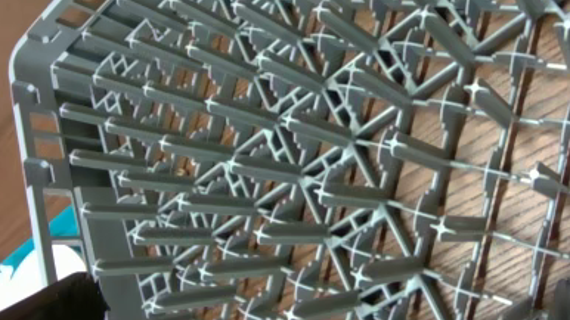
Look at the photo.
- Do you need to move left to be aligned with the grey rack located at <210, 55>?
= yes
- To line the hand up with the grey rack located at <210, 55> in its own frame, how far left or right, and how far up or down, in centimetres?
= left 10.3 / down 4.7
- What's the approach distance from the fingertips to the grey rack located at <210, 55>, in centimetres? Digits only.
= 33.3
